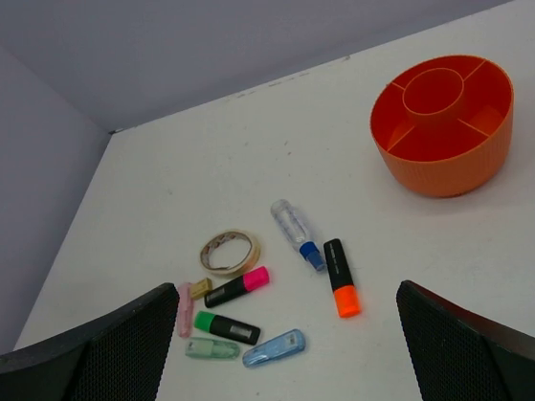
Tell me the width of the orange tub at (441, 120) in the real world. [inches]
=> 5.8 inches
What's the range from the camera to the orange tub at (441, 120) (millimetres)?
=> 391 millimetres
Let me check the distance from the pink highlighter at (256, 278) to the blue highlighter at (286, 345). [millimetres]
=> 107 millimetres
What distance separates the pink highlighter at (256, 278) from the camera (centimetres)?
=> 51.5 centimetres
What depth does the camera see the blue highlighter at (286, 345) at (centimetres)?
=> 44.8 centimetres
